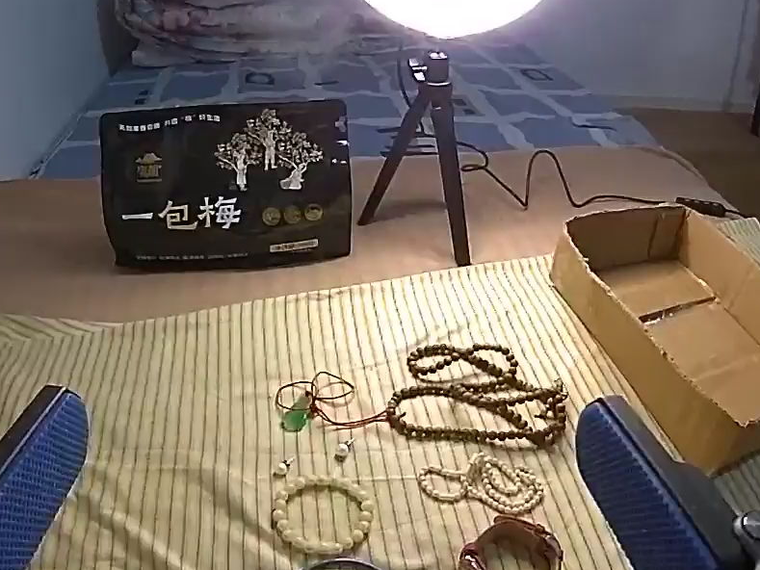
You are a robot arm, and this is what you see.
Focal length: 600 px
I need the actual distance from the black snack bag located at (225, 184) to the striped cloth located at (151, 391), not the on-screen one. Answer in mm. Between the black snack bag located at (225, 184) and the striped cloth located at (151, 391), the distance is 208 mm.
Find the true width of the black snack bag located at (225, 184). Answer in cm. The true width of the black snack bag located at (225, 184) is 15.3 cm.
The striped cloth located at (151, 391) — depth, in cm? The range from the camera to the striped cloth located at (151, 391) is 42.0 cm.
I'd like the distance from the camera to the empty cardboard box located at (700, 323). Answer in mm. Relative to the camera, the empty cardboard box located at (700, 323) sits at a depth of 455 mm.
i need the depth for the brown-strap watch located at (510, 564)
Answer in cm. Seen from the camera, the brown-strap watch located at (510, 564) lies at a depth of 29.4 cm.
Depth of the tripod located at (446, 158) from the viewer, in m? Seen from the camera, the tripod located at (446, 158) lies at a depth of 0.556 m.
